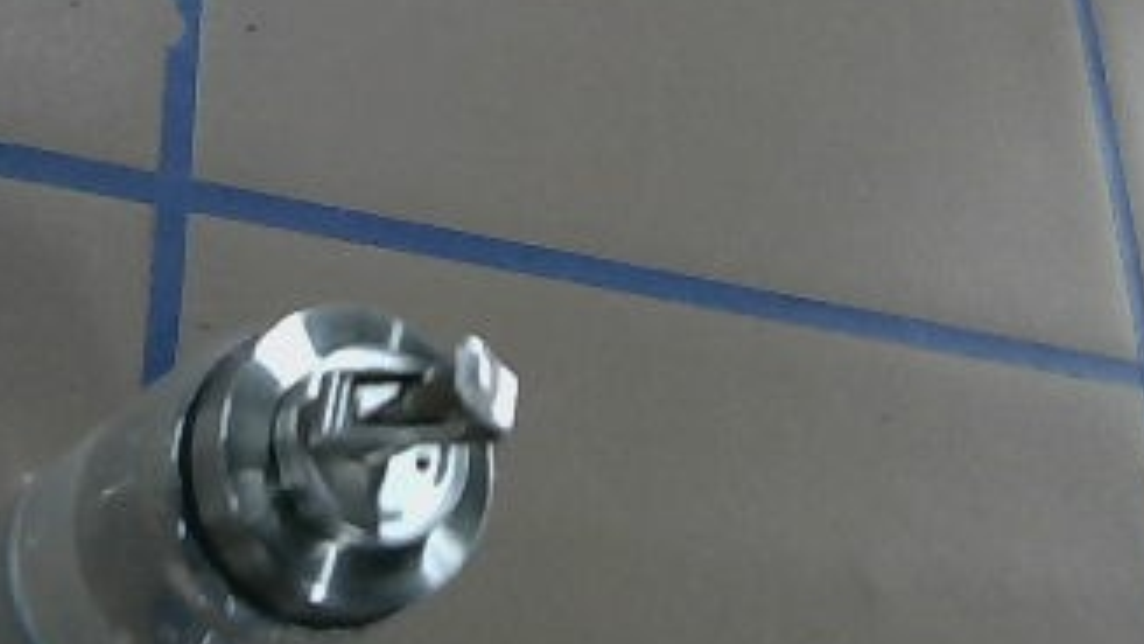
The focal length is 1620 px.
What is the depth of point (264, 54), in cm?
48.8
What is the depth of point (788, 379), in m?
0.538
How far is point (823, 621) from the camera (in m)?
0.508
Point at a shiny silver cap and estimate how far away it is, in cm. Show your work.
Position in the image: (337, 442)
Edges: (293, 622), (379, 312)
Size in pixels = sqrt((379 - 293)^2 + (622 - 312)^2) = 322 px
Physical size ≈ 5.5 cm
Depth = focal length * physical size / size in pixels = 1620 * 5.5 / 322 = 27.7 cm
